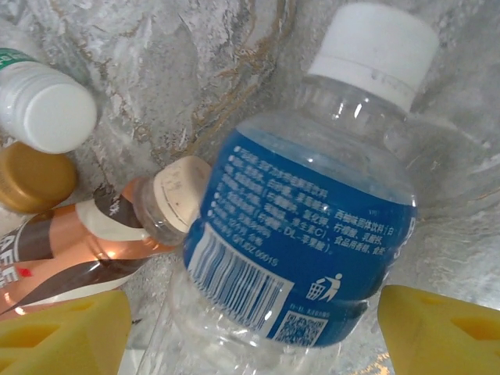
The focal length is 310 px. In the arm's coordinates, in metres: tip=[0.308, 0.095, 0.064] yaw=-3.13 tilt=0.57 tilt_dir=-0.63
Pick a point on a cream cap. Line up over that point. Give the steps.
Cream cap: pixel (181, 191)
Where the gripper would land: (303, 255)
Gap right in the picture: about -0.040 m
Gap up in the picture: about 0.030 m
Picture right, in the arm's axes = (cos(yaw), sin(yaw)) = (cos(-3.13), sin(-3.13)) = (-1.000, -0.012)
Picture up, in the arm's axes = (-sin(yaw), cos(yaw)) = (0.012, -1.000)
Move = gap right * picture right + gap up * picture up = -0.040 * (-1.000, -0.012) + 0.030 * (0.012, -1.000) = (0.040, -0.030) m
Goal = tip + move = (0.308, 0.095) + (0.040, -0.030) = (0.348, 0.065) m
Distance to move = sqrt(0.040^2 + (-0.030)^2) = 0.050 m
Lined up before moving (within 0.02 m)? 0.050 >= 0.02, so no
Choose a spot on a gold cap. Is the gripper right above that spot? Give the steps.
Gold cap: pixel (31, 176)
Where the gripper would land: (303, 255)
Gap right in the picture: about -0.137 m
Gap up in the picture: about 0.037 m
Picture right, in the arm's axes = (cos(yaw), sin(yaw)) = (cos(-3.13), sin(-3.13)) = (-1.000, -0.012)
Picture up, in the arm's axes = (-sin(yaw), cos(yaw)) = (0.012, -1.000)
Move = gap right * picture right + gap up * picture up = -0.137 * (-1.000, -0.012) + 0.037 * (0.012, -1.000) = (0.137, -0.035) m
Goal = tip + move = (0.308, 0.095) + (0.137, -0.035) = (0.445, 0.060) m
Distance to move = sqrt(0.137^2 + (-0.035)^2) = 0.141 m
Lined up (within 0.02 m)? 0.141 >= 0.02, so no
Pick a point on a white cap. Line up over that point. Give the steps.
White cap: pixel (47, 113)
Where the gripper would land: (303, 255)
Gap right in the picture: about -0.113 m
Gap up in the picture: about 0.067 m
Picture right, in the arm's axes = (cos(yaw), sin(yaw)) = (cos(-3.13), sin(-3.13)) = (-1.000, -0.012)
Picture up, in the arm's axes = (-sin(yaw), cos(yaw)) = (0.012, -1.000)
Move = gap right * picture right + gap up * picture up = -0.113 * (-1.000, -0.012) + 0.067 * (0.012, -1.000) = (0.114, -0.066) m
Goal = tip + move = (0.308, 0.095) + (0.114, -0.066) = (0.422, 0.029) m
Distance to move = sqrt(0.114^2 + (-0.066)^2) = 0.132 m
Lined up before moving (within 0.02 m)? 0.132 >= 0.02, so no
